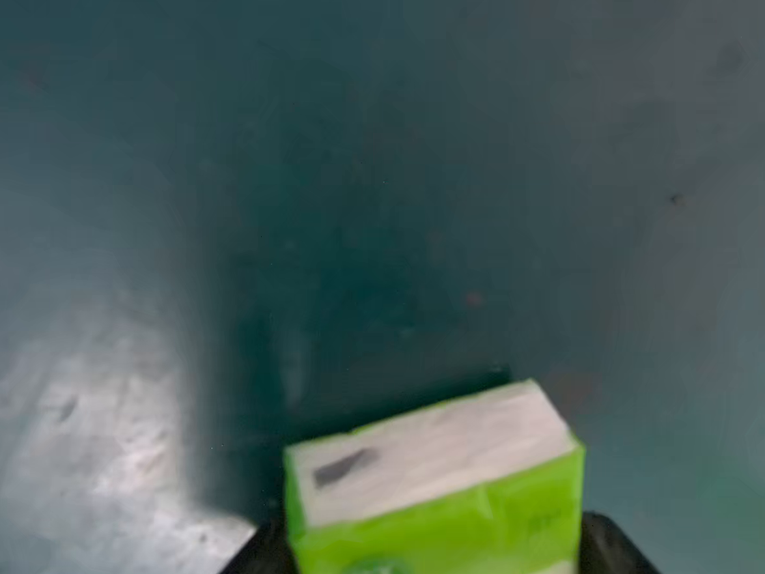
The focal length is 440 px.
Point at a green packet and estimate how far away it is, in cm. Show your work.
Position in the image: (435, 502)
Opposite edges: (290, 538), (579, 538)
Size in pixels = 579 - 290 = 289 px
Physical size: about 5.2 cm
Distance = focal length * physical size / size in pixels = 440 * 5.2 / 289 = 7.9 cm
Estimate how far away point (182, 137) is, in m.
0.067
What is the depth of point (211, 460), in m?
0.085
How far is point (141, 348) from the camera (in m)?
0.075
